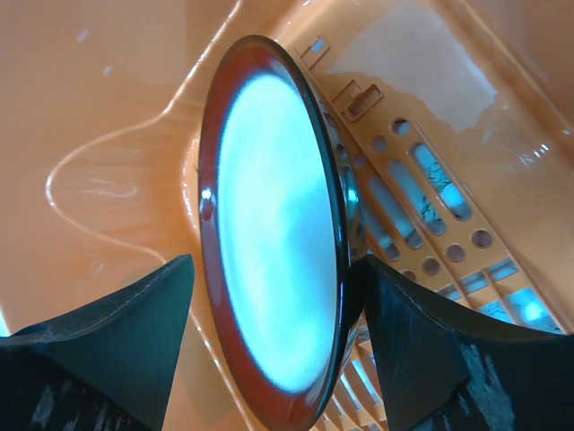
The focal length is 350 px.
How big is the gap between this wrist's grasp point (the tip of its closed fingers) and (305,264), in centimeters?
3.7

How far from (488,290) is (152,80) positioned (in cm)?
22.7

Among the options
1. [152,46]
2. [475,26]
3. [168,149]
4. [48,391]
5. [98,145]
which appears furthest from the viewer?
[168,149]

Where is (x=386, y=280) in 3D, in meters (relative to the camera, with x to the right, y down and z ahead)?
(0.030, 0.020, 0.111)

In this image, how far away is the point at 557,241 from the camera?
16.5cm

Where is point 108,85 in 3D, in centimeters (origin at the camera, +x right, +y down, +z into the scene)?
(-10.3, -7.5, 19.9)

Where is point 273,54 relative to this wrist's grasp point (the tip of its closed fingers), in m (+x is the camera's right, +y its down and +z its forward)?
(-0.001, -0.091, 0.004)

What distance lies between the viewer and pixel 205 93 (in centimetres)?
24.0

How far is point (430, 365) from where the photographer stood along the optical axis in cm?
7.5

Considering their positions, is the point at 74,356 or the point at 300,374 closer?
the point at 74,356

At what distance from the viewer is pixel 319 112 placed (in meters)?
0.13

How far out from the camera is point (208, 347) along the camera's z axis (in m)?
0.26

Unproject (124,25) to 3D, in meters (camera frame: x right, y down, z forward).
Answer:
(-0.084, -0.098, 0.178)

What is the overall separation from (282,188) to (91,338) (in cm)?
13.0

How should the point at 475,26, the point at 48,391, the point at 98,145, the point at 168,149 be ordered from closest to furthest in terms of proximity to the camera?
the point at 48,391 < the point at 475,26 < the point at 98,145 < the point at 168,149

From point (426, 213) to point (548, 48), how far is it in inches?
3.61

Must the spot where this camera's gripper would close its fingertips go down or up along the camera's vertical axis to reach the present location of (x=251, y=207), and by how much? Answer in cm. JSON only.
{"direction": "up", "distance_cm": 2.6}

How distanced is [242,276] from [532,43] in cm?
19.7

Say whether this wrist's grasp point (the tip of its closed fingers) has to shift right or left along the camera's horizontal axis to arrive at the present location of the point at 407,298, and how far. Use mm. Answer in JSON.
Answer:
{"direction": "right", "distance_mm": 38}

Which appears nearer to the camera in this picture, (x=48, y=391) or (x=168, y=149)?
(x=48, y=391)

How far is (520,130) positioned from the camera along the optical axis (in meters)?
0.17

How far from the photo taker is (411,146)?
0.20 metres

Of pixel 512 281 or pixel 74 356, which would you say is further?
pixel 512 281

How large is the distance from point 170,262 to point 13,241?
13.8 cm

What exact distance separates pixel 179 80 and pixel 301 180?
0.11m

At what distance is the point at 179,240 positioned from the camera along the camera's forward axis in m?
0.29

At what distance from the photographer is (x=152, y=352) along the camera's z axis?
4.17 inches
